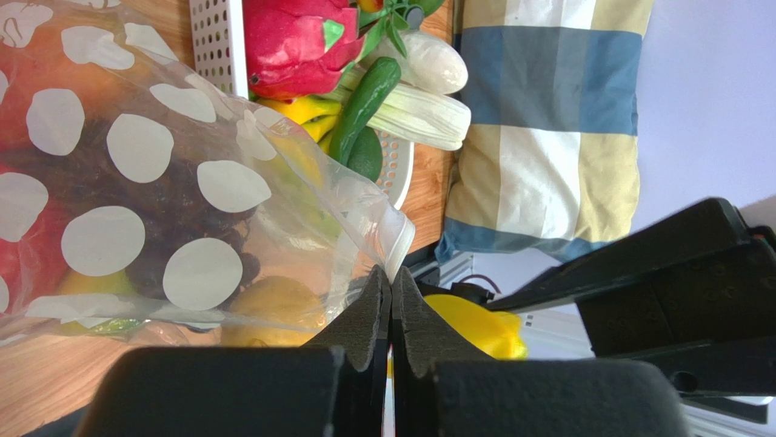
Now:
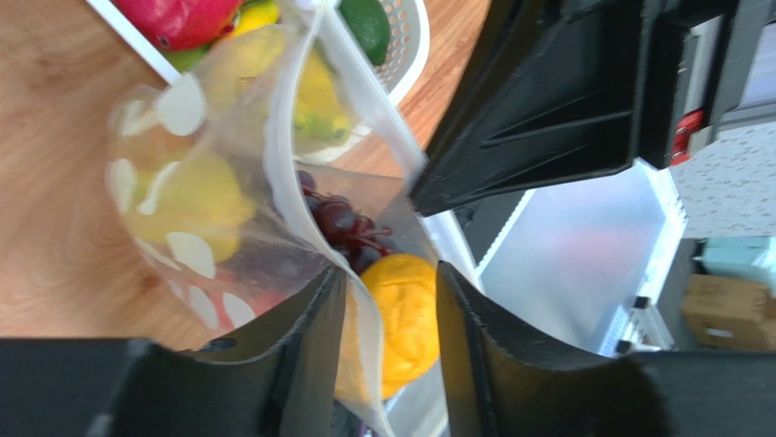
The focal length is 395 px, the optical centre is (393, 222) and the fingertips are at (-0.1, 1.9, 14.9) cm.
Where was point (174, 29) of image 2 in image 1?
[270, 78]
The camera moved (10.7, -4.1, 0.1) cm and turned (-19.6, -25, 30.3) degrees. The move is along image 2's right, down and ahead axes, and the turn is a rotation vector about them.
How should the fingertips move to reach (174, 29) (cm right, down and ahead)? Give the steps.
Same point in image 1: (270, 78)
Lens distortion: small
With the camera's turn undone = (270, 78) rotated by (19.6, 25, -30.3) degrees = (336, -28)
Disparity in x = 336 - 174 = 162 px
Pixels from centre = 336 - 393 = -57 px
Depth = (focal length * move right - pixels from centre * move ahead) / disparity = (395 * 10.7 - (-57) * 0.1) / 162 = (4226.5 - (-5.7)) / 162 = 4232.2 / 162 = 26.1 cm
Right of the camera ~ -14.7 cm
Down from the camera ~ -13.0 cm
From the fingertips = (right, down, depth) - fingertips = (-14.7, -13.0, 26.1) - (-0.1, 1.9, 14.9) = (-14.6, -14.9, 11.2) cm
If I closed now, would that point be between the fingertips? no
